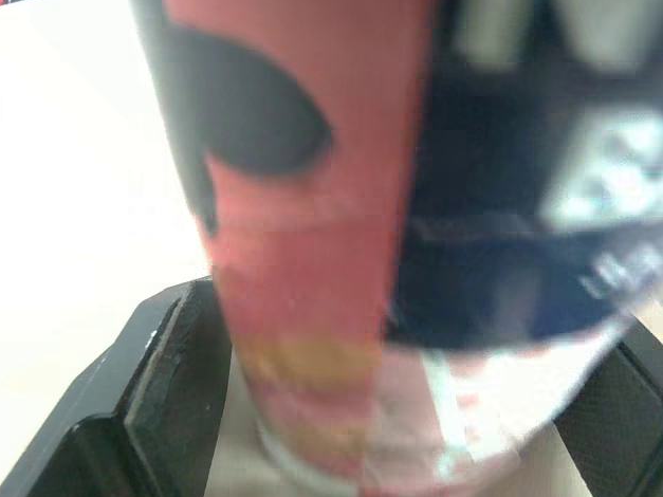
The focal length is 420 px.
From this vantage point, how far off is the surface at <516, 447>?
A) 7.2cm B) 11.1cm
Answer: A) 7.2cm
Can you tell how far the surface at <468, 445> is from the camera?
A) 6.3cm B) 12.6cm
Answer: A) 6.3cm
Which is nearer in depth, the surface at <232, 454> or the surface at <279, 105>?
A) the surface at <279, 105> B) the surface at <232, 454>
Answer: A) the surface at <279, 105>
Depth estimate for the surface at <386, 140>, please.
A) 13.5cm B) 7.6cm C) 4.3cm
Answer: C) 4.3cm
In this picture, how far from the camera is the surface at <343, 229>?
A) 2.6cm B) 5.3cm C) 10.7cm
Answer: B) 5.3cm
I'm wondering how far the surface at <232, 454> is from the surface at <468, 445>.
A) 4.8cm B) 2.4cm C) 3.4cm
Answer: A) 4.8cm
